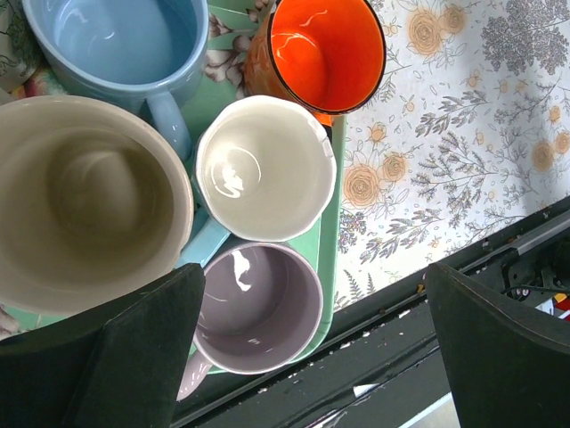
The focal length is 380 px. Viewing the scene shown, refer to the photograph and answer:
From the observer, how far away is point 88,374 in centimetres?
7.9

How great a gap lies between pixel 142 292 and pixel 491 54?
44.8 centimetres

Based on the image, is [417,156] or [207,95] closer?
[207,95]

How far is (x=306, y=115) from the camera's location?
224 millimetres

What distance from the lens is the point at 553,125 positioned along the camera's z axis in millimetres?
447

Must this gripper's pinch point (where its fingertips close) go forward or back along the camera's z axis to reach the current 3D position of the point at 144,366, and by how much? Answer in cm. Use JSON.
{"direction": "back", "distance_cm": 4.6}

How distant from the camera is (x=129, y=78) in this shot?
11.44 inches

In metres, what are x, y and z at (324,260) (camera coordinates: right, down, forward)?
(0.037, 0.043, 0.354)

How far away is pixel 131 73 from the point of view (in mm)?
291

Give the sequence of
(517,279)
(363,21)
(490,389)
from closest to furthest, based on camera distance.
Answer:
1. (490,389)
2. (363,21)
3. (517,279)

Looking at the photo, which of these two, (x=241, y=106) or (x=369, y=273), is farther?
(x=369, y=273)

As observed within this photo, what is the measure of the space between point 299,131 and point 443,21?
0.869 ft

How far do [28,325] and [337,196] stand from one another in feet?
0.840

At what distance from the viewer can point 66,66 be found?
0.208 m

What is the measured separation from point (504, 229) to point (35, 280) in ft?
1.508

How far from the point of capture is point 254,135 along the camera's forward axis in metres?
0.251

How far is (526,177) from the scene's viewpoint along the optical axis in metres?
0.439

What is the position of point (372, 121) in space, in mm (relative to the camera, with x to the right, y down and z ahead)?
(86, -90, 368)

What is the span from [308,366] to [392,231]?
15.6 cm

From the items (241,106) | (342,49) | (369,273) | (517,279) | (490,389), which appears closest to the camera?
(490,389)

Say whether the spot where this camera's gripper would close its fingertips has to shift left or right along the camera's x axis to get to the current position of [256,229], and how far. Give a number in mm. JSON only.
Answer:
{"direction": "left", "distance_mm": 29}

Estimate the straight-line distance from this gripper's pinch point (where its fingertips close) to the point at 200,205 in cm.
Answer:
10.5

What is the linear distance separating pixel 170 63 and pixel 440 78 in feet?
0.876

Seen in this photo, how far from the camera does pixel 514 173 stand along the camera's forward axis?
43.2 centimetres

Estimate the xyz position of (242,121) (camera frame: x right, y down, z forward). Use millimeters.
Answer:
(-24, -55, 231)

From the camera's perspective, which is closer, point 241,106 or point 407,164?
point 241,106

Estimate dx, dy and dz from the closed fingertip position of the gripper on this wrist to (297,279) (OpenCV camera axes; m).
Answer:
(-0.003, 0.030, 0.147)
